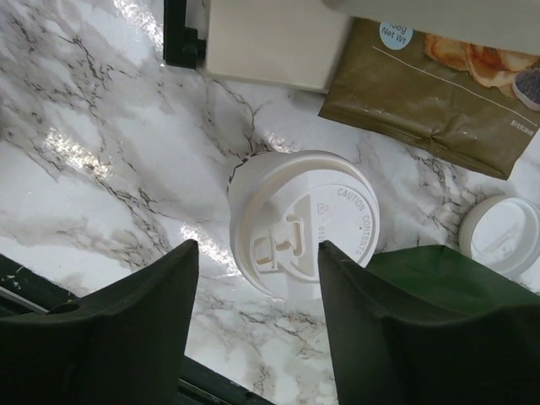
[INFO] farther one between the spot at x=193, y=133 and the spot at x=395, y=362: the spot at x=193, y=133
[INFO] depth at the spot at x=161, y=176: 26.3 cm
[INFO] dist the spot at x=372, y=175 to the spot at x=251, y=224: 18.9 cm
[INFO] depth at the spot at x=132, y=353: 8.1 cm
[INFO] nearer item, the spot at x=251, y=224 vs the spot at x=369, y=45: the spot at x=251, y=224
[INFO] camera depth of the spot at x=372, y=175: 31.8 cm
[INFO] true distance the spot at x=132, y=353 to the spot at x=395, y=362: 6.1 cm
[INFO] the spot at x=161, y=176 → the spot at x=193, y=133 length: 4.3 cm
